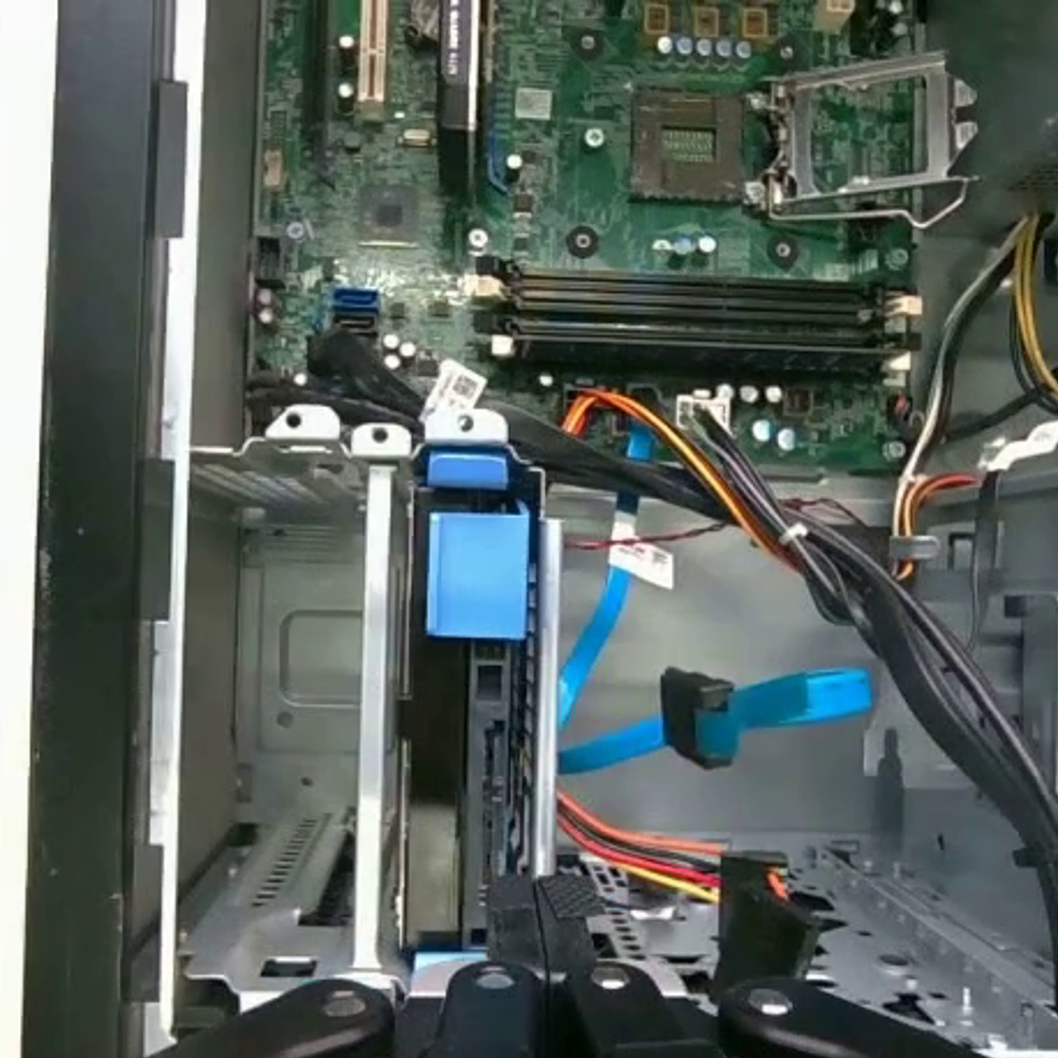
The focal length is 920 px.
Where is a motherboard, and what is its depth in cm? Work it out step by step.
Location: (511, 190)
Edge pixels: (259, 236), (913, 236)
Span in pixels = 913 - 259 = 654 px
Real span ≈ 24.0 cm
Depth = focal length · real span / span in pixels = 920 · 24.0 / 654 = 33.8 cm
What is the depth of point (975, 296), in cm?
33.3
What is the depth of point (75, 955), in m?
0.173
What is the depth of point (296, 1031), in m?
0.103
